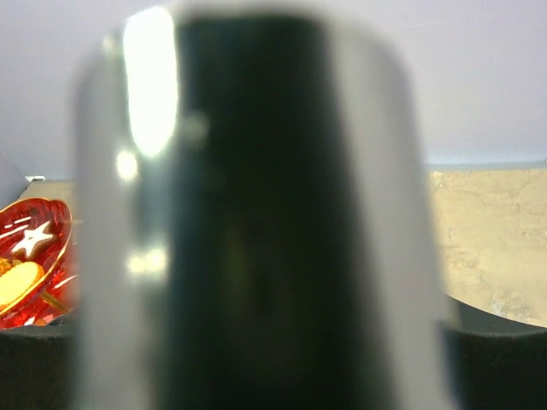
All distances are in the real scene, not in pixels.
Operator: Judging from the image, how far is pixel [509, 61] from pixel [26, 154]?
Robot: 971 mm
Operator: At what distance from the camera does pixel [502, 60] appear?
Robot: 521 mm
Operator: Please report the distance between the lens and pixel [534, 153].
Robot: 613 mm
